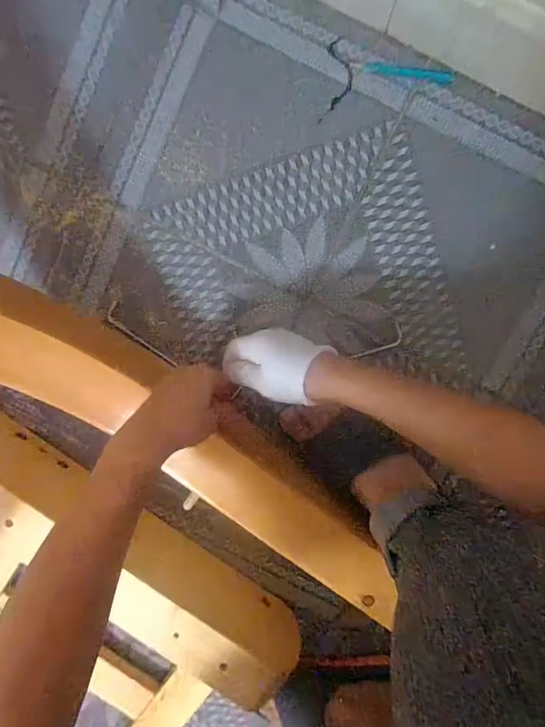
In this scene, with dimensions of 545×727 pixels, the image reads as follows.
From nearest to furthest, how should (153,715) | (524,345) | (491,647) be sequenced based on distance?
(491,647) → (524,345) → (153,715)

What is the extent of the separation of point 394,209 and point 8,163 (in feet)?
1.530

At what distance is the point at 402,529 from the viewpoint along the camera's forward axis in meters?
0.358

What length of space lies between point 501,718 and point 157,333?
1.526 ft

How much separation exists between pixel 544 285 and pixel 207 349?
404mm

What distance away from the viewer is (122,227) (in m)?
0.502

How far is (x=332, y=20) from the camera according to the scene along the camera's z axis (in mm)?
441

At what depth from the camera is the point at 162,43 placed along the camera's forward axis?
1.511 feet

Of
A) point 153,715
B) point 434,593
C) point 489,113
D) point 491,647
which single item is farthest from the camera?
point 153,715

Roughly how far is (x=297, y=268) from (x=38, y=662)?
413 mm

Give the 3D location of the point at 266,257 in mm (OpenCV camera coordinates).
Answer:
(-7, -127, 492)

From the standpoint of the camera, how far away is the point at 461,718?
0.928ft

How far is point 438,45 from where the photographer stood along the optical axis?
42.6 centimetres

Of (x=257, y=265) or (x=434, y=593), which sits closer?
(x=434, y=593)

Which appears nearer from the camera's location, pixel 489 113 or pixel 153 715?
pixel 489 113

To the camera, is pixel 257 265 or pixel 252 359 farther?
pixel 257 265

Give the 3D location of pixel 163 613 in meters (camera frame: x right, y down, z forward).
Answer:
(-0.123, 0.281, 0.472)

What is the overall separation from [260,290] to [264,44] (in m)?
0.271

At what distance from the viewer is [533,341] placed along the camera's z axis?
19.31 inches

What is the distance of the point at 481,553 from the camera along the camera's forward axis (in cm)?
31.3

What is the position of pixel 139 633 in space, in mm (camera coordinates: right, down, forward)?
(-150, 303, 473)

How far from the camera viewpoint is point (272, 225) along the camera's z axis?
48.5 centimetres

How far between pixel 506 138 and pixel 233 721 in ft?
2.757
